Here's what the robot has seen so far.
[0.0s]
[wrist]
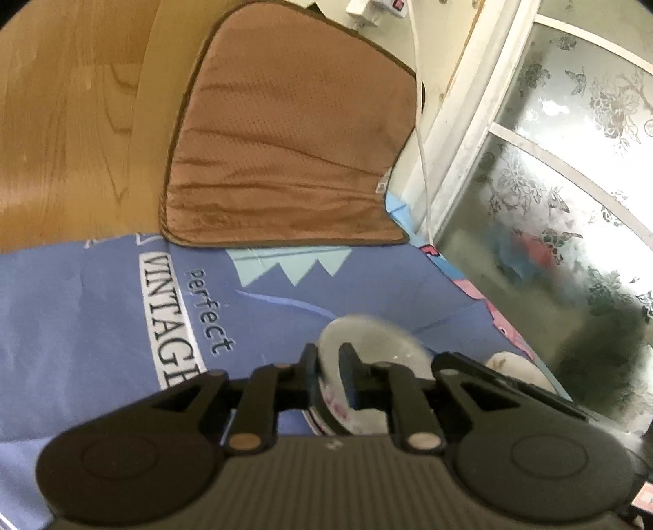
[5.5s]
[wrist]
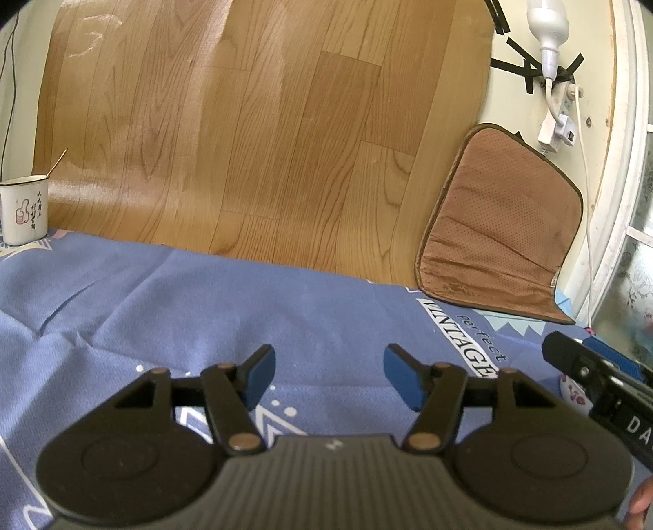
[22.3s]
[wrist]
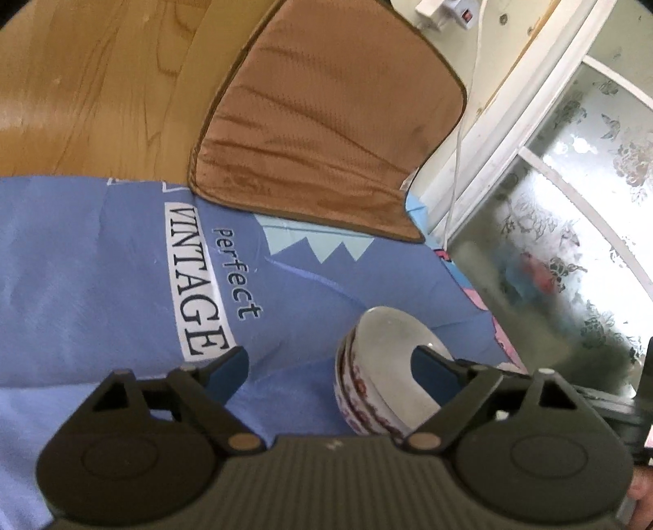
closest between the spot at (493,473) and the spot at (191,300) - the spot at (493,473)
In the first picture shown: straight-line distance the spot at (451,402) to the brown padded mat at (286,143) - 37.9 centimetres
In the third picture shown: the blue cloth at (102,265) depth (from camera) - 16.7 centimetres
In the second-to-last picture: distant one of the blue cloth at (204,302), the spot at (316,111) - the spot at (316,111)
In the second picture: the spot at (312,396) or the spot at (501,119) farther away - the spot at (501,119)
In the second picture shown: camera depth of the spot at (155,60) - 30.0 centimetres
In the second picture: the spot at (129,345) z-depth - 17.6 centimetres
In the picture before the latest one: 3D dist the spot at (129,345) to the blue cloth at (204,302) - 9.1 centimetres
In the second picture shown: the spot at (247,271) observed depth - 34.1 centimetres
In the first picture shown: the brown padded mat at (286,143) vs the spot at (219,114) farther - the brown padded mat at (286,143)
